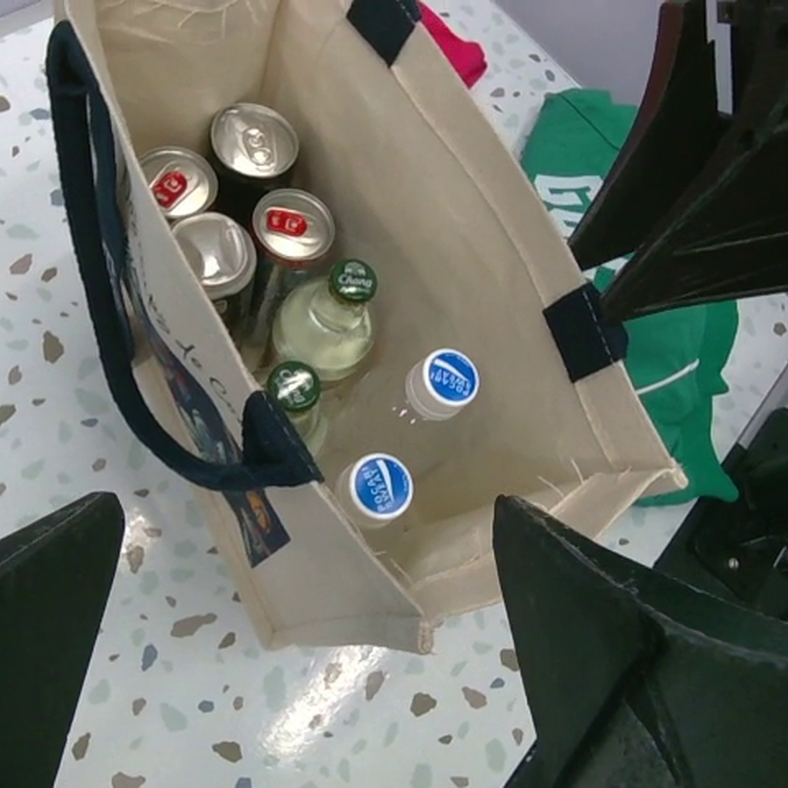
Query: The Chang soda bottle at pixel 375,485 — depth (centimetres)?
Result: 27 centimetres
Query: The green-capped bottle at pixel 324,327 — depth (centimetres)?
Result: 38 centimetres
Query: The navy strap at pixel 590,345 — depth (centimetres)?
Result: 28 centimetres
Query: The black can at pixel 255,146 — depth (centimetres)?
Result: 39 centimetres
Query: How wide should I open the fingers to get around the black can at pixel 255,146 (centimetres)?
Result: 5 centimetres
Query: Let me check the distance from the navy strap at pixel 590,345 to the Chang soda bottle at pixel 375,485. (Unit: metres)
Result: 0.11 metres
